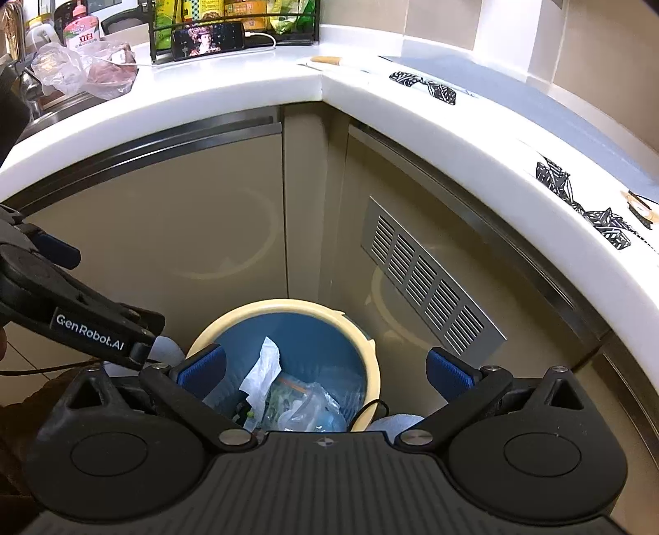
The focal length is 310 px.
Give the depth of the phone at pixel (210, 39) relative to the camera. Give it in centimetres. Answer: 49.9 cm
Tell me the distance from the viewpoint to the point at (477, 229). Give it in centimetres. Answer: 24.0 cm
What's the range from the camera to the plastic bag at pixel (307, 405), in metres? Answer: 0.575 m
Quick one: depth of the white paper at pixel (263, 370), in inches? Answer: 22.1 in
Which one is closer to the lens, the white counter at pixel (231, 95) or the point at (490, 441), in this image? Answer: The point at (490, 441)
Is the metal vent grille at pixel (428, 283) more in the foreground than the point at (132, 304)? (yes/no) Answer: Yes
